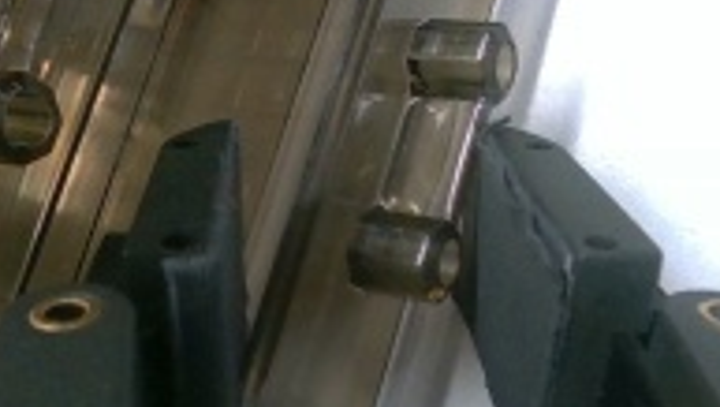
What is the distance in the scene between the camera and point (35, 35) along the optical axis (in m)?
0.090

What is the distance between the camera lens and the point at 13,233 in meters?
0.089

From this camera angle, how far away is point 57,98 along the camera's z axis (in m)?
0.089

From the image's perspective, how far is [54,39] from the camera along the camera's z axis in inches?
3.63

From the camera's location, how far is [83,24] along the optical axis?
9.0 centimetres

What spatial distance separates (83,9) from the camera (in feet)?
0.293
